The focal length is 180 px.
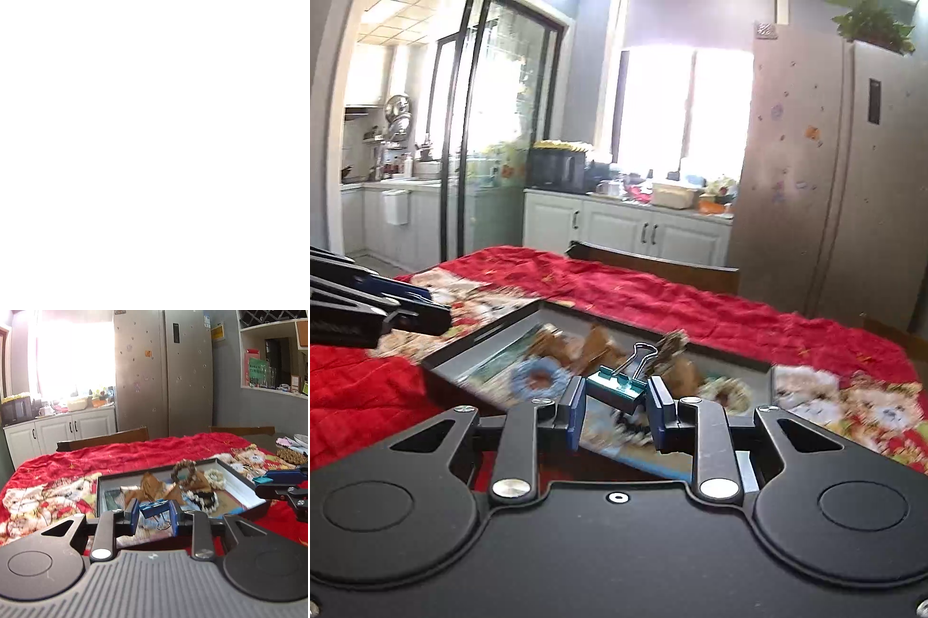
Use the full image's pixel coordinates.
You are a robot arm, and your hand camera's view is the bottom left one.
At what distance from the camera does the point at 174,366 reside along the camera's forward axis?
137.4 cm

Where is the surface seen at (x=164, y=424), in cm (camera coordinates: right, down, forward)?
(9.7, -35.3, 156.4)

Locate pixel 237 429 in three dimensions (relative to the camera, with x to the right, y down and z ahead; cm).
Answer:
(50.2, -20.4, 95.7)

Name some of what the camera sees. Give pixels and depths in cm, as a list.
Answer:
- black tray (246, 495): 35.7 cm
- fridge (163, 371): 137.2 cm
- blue binder clip (154, 510): 15.0 cm
- red patterned cloth (66, 480): 45.2 cm

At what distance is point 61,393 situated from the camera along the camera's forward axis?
192.1cm

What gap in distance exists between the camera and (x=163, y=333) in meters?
1.224

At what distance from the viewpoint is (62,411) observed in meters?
1.695

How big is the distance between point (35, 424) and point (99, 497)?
1.756 metres

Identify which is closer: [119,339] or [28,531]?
[28,531]

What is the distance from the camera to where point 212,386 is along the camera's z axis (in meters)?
1.525

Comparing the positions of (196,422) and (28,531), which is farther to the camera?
(196,422)

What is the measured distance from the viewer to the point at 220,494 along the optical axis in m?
0.374

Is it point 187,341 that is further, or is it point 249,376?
point 187,341

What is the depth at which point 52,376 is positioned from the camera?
181.2 centimetres

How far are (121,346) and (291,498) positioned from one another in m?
1.514

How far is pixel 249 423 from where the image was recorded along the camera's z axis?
49.56 inches

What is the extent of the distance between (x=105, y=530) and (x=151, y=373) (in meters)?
1.505

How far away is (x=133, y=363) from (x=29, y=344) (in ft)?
5.261
